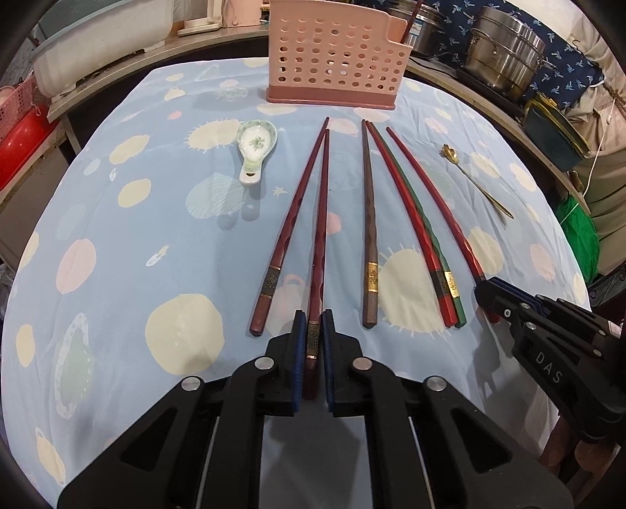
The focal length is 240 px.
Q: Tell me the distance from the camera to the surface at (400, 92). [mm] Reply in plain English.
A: It's 336 millimetres away.
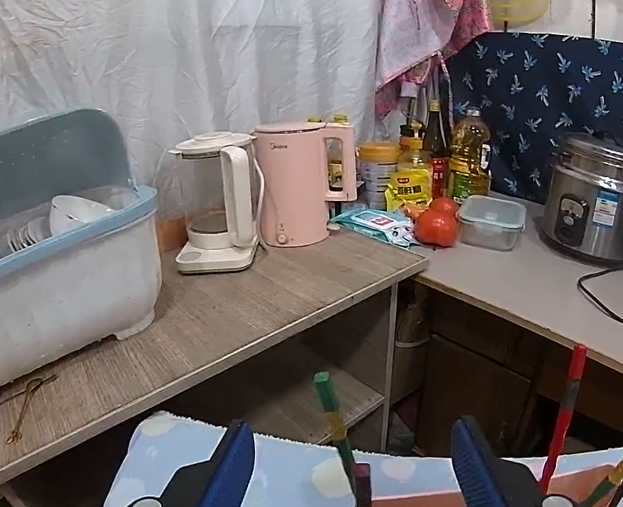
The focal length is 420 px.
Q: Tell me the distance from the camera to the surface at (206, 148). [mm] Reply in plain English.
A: It's 684 millimetres away.
